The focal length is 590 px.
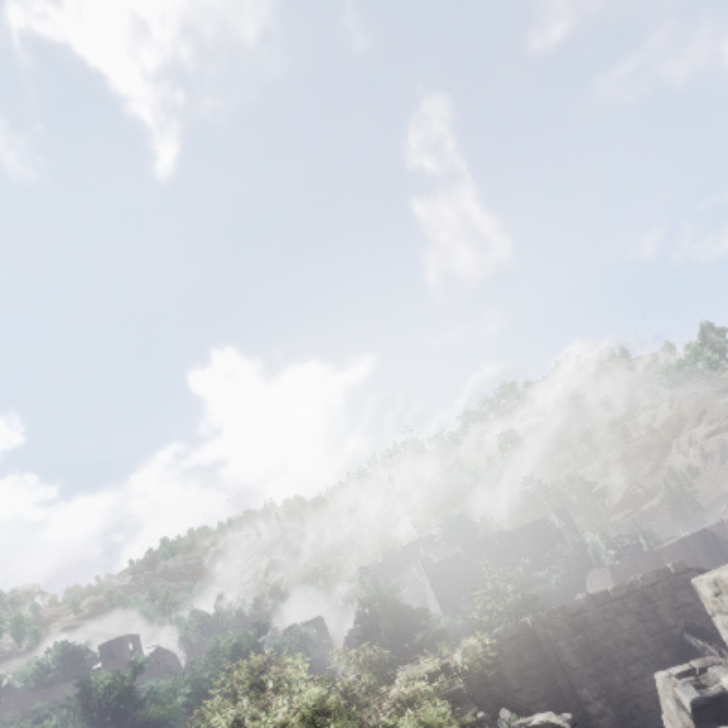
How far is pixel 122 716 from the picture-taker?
38.9 meters

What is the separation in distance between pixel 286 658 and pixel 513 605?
1864cm

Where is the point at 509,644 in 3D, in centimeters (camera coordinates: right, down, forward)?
(465, 909, 1806)

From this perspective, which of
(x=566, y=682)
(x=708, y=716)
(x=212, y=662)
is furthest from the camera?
(x=212, y=662)

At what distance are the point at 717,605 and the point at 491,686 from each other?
9637 mm

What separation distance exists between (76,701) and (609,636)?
3558cm

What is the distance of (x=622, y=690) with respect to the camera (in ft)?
57.9

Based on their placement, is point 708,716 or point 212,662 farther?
point 212,662

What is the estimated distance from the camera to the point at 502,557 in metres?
67.1

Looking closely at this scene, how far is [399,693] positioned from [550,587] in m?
52.7

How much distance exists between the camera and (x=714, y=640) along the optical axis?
61.2ft

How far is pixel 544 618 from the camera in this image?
60.0ft

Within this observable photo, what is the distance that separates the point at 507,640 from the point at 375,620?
17.1 meters

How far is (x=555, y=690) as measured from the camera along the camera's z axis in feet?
57.3

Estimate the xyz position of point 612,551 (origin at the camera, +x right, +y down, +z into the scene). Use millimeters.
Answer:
(23767, 18450, 55426)

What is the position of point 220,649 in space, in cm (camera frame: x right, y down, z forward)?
(-1173, 2347, 4503)

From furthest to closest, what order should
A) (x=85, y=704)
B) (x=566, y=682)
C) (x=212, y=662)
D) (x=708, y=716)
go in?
(x=212, y=662), (x=85, y=704), (x=566, y=682), (x=708, y=716)

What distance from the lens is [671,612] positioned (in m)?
18.9

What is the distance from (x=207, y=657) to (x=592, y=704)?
36547 mm

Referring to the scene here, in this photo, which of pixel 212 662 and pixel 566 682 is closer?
pixel 566 682

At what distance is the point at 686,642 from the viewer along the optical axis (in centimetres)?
1802

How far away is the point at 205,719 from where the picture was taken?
11027mm
